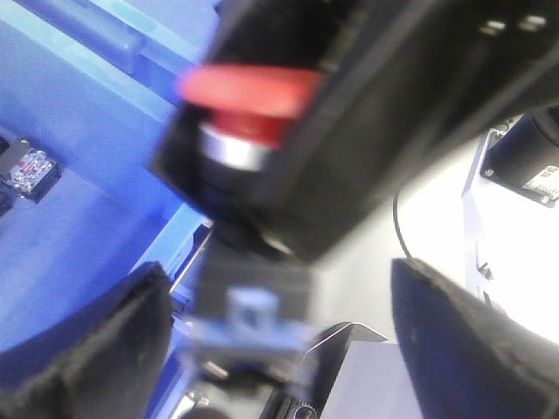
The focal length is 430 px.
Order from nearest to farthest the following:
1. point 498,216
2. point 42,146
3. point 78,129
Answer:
1. point 78,129
2. point 42,146
3. point 498,216

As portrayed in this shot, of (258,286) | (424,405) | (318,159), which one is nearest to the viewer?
(318,159)

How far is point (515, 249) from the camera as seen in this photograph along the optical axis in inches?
19.49

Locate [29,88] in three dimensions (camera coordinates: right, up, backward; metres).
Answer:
(-0.184, 0.074, -0.317)

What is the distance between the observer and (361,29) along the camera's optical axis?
0.245ft

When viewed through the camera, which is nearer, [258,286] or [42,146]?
[258,286]

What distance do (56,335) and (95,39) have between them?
0.300 meters

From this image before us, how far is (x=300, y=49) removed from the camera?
9.9cm

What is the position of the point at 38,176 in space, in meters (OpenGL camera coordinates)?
(-0.200, 0.011, -0.358)

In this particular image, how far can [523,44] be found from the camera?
0.084 m

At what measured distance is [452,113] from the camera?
87 mm

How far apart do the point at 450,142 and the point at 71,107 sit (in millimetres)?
293

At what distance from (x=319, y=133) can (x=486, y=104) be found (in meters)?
0.037

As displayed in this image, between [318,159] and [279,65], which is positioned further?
[279,65]

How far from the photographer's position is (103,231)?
0.383 metres

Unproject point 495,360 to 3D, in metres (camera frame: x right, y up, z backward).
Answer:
(0.035, -0.028, -0.070)

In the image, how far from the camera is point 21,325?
33.6cm

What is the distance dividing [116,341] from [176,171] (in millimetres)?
39

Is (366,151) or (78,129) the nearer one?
(366,151)

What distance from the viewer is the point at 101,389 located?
78 millimetres

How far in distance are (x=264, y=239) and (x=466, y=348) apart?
0.051 meters

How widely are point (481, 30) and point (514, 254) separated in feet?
1.567

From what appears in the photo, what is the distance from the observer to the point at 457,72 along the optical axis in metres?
0.085
